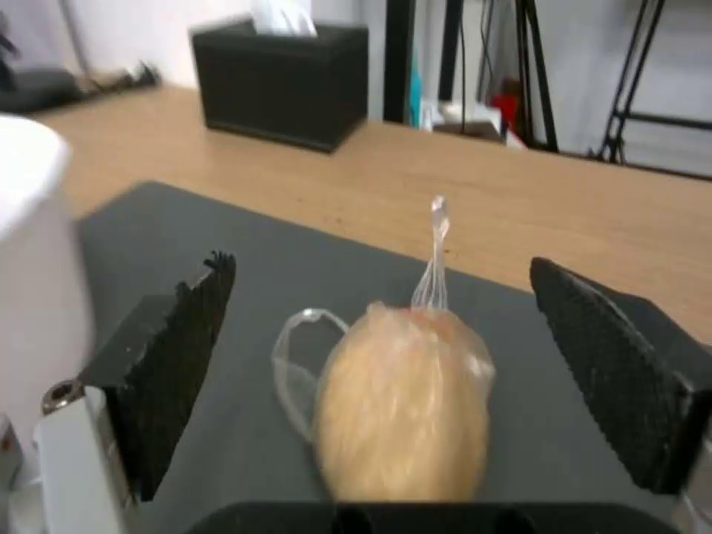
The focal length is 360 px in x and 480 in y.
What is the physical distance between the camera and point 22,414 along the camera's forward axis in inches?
6.87

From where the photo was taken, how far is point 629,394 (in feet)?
0.269

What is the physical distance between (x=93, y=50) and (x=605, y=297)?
914mm

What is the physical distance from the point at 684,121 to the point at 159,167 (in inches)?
103.05

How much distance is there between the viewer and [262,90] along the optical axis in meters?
0.449

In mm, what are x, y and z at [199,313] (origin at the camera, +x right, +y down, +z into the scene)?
(-42, 11, 98)

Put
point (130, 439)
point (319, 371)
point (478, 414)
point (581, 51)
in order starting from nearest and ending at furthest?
point (130, 439), point (478, 414), point (319, 371), point (581, 51)

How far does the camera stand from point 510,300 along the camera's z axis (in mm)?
259

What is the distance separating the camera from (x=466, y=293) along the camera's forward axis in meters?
0.266

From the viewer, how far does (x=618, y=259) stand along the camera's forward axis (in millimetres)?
295

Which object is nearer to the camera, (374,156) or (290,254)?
(290,254)

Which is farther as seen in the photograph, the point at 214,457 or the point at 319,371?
the point at 319,371

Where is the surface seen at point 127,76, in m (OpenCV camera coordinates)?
(-0.395, -0.240, 0.626)

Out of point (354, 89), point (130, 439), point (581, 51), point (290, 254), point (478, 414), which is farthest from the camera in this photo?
point (581, 51)

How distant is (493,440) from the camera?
0.186m

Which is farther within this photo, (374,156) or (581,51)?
(581,51)

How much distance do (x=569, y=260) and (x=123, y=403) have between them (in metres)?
0.315

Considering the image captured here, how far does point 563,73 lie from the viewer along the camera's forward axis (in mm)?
2221

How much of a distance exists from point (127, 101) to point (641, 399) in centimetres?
71.2

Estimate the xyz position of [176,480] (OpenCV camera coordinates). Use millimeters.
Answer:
(-86, 80, 173)

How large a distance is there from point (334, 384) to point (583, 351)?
9.5 cm

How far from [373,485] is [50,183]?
0.192 m

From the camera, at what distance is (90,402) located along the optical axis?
6.6cm
